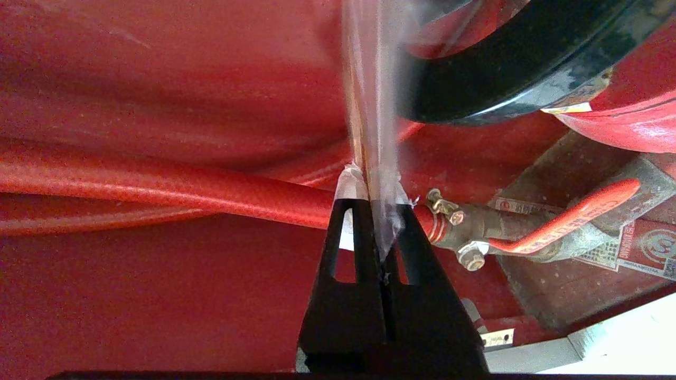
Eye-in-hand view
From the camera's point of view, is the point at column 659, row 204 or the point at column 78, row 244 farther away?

The point at column 659, row 204

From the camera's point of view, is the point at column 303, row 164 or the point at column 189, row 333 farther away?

The point at column 303, row 164

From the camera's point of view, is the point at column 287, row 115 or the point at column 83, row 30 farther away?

The point at column 287, row 115

